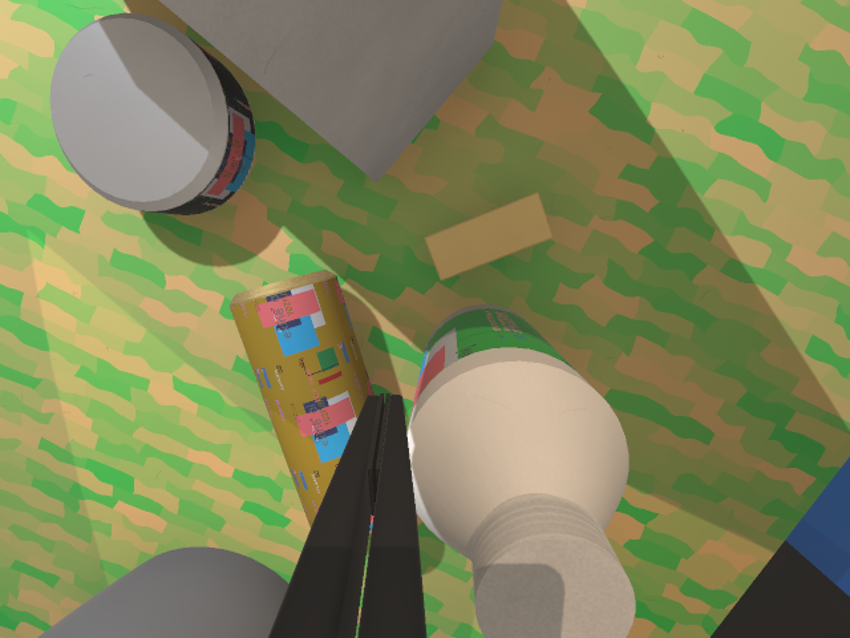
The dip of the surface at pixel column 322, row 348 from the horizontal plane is 40°.
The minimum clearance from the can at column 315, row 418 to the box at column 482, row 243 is 4.9 centimetres.
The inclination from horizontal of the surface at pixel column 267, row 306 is 3°.
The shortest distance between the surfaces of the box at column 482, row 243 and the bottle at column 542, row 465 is 2.0 centimetres.
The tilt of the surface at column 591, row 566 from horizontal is 0°.
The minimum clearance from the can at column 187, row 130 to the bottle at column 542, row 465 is 13.0 centimetres.
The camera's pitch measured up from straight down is 11°.
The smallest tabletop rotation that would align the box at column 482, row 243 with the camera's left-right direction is 21°.
